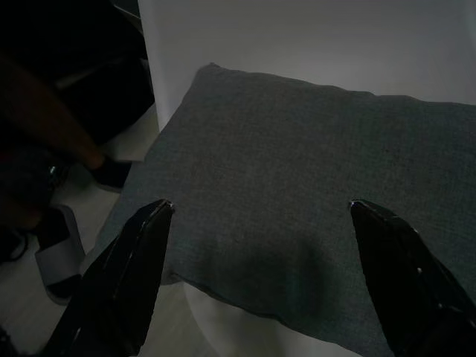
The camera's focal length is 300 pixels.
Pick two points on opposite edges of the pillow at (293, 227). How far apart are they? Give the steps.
Physical span: about 21.3 cm
Opposite edges: (279, 320), (316, 85)
Apparent span = sqrt((316 - 279)^2 + (320 - 85)^2) = 238 px
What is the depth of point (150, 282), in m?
0.089
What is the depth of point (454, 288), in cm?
6.8
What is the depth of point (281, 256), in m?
0.234
